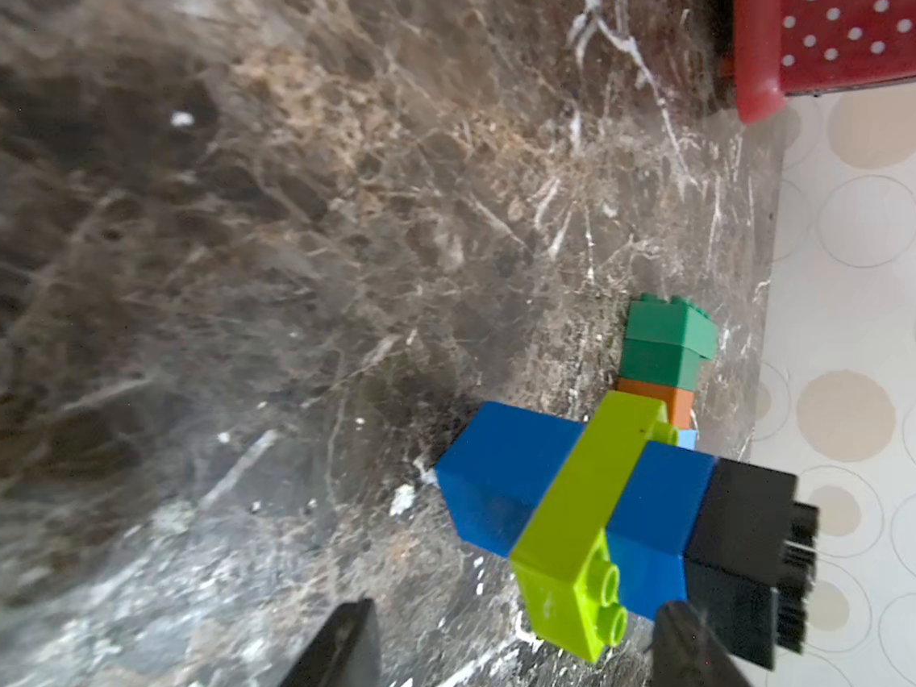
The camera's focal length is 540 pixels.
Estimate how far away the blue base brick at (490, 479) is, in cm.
16.6
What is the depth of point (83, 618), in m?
0.09
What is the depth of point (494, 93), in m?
0.17
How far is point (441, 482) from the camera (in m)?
0.17
